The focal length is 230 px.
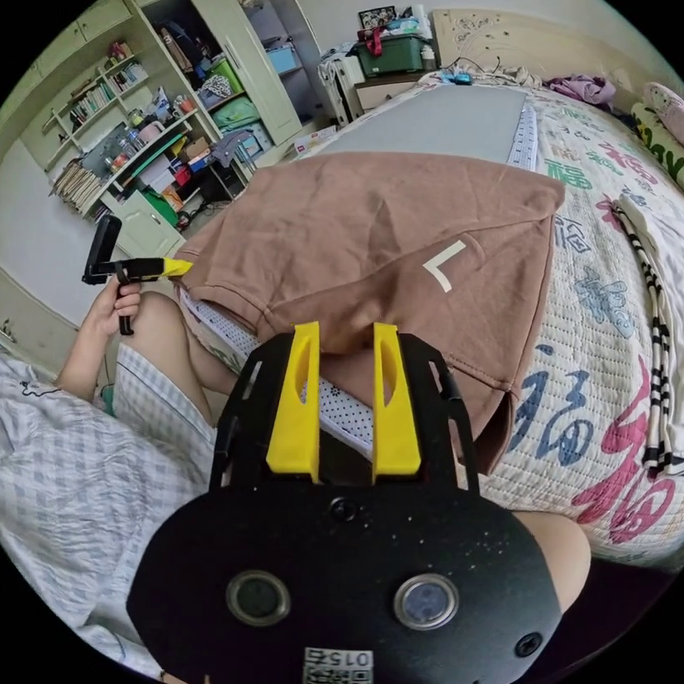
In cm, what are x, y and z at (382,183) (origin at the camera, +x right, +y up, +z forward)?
(6.8, 26.0, 32.6)

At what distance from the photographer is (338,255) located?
289 millimetres

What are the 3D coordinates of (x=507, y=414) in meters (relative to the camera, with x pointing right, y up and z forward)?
(0.144, -0.065, 0.167)

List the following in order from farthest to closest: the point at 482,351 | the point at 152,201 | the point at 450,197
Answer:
the point at 152,201, the point at 450,197, the point at 482,351

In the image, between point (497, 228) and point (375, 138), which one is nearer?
point (497, 228)

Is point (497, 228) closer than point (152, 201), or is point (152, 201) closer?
point (497, 228)

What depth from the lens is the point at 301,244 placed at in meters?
0.316

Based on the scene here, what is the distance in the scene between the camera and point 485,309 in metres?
0.214

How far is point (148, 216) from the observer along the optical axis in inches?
55.76

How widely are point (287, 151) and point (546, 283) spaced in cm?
295.2

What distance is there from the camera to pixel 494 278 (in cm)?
22.3

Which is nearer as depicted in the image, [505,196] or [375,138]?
[505,196]

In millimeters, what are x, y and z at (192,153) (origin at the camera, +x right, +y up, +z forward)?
(-1401, 1729, 1439)

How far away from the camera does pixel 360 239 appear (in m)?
0.290

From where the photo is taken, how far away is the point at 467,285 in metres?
0.229

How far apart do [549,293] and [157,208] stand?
8.789 feet

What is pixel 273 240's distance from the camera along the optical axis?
342mm

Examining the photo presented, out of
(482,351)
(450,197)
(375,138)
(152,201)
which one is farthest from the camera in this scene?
(152,201)

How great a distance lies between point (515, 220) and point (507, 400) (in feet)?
0.795

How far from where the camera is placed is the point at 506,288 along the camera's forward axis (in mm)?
215

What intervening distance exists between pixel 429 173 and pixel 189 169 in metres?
2.700

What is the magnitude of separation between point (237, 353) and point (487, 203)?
1.444 ft

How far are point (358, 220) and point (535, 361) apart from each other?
289 millimetres
